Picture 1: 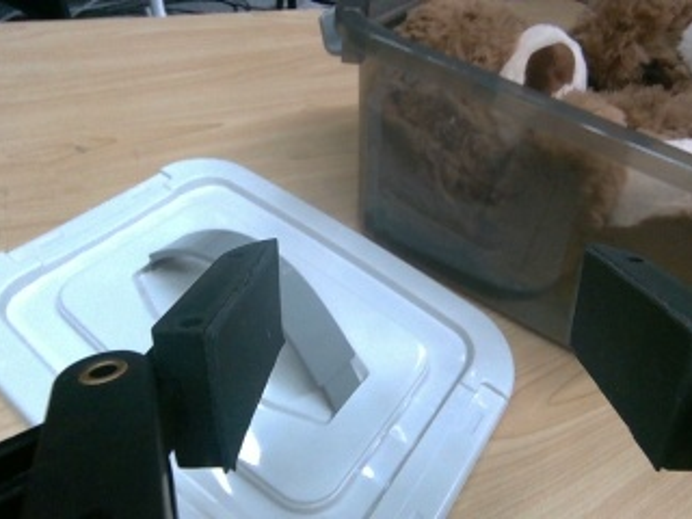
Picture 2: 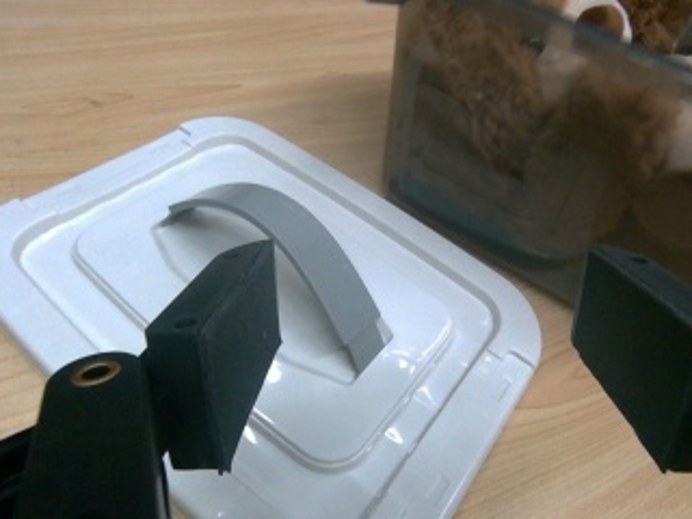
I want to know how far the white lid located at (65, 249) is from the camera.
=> ~234 mm.
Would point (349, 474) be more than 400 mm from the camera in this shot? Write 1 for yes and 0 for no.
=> 0
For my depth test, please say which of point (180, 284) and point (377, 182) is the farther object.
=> Point (377, 182).
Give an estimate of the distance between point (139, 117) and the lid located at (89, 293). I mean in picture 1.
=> ~165 mm.
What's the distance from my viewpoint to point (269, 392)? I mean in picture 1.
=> ~217 mm.
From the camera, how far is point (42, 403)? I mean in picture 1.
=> ~207 mm.
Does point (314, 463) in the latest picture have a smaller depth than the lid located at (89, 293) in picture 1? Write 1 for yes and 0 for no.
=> 1
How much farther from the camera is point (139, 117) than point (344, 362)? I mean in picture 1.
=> ~142 mm.
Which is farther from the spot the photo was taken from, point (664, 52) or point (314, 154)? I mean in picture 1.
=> Point (314, 154).
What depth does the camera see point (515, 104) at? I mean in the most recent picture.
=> ~192 mm.
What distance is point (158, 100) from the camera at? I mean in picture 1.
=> ~374 mm.
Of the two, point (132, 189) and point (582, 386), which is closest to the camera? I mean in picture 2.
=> Point (582, 386).
